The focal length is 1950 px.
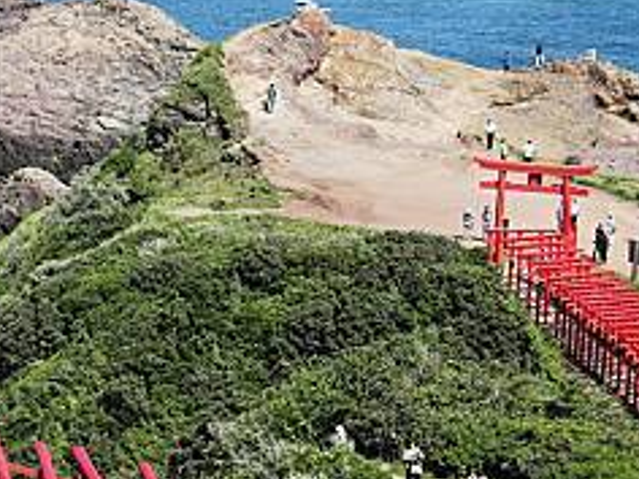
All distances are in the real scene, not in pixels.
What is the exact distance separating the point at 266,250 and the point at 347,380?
4.17m

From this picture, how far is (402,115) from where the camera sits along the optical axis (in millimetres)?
47429

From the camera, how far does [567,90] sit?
5247 cm

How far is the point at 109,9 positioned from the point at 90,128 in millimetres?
8716

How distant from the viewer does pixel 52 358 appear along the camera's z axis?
26182 mm

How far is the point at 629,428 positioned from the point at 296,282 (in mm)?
5392

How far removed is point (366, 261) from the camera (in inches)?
1127

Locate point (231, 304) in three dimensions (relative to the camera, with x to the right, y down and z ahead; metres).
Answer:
(-1.22, 0.91, 27.20)

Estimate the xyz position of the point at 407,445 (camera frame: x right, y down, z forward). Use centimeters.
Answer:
(105, 249, 2384)

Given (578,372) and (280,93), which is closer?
(578,372)

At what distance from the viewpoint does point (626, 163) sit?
46433 mm

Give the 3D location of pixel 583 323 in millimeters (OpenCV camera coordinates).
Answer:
(3626, 1162, 27546)

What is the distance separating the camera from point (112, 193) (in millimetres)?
36422

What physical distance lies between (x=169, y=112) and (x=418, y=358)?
16.5 metres

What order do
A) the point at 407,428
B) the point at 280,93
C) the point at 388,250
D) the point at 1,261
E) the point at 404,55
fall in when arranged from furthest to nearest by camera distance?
the point at 404,55 > the point at 280,93 > the point at 1,261 > the point at 388,250 > the point at 407,428

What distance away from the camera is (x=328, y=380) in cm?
2511

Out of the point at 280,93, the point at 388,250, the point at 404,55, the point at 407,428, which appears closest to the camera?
the point at 407,428

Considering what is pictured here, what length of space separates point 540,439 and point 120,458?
5.04m

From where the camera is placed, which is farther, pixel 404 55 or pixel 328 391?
pixel 404 55

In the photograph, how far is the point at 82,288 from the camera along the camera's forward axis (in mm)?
28136

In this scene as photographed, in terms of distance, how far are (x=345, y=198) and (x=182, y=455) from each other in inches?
532

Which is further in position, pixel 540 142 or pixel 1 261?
pixel 540 142

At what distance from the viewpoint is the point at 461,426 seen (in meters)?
24.2
